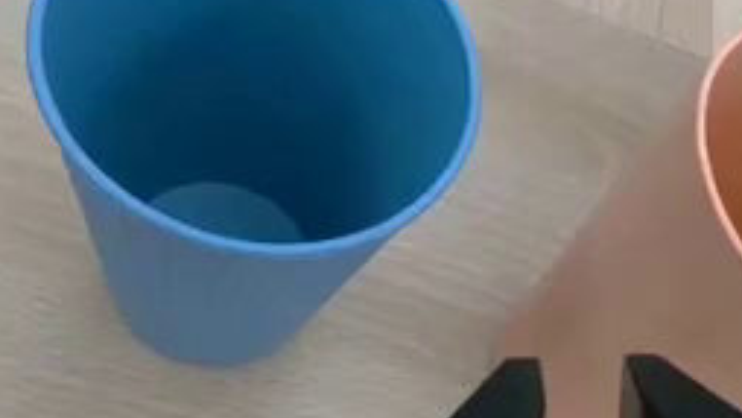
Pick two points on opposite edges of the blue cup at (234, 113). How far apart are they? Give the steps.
Real size: about 7.9 cm
Edges: (68, 177), (466, 25)
Size in the image = sqrt((466 - 68)^2 + (177 - 25)^2) = 426 px
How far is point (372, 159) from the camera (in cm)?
22.4
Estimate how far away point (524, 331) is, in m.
0.258
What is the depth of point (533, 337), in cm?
25.0
